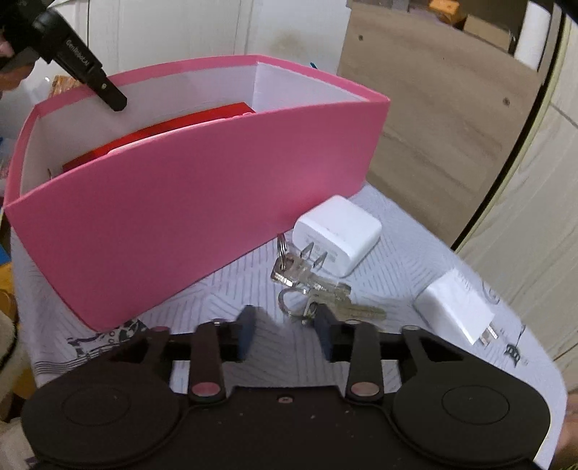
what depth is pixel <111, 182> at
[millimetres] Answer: 89 mm.
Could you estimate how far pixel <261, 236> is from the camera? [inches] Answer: 7.8 in.
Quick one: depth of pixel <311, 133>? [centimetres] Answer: 16.0 cm.
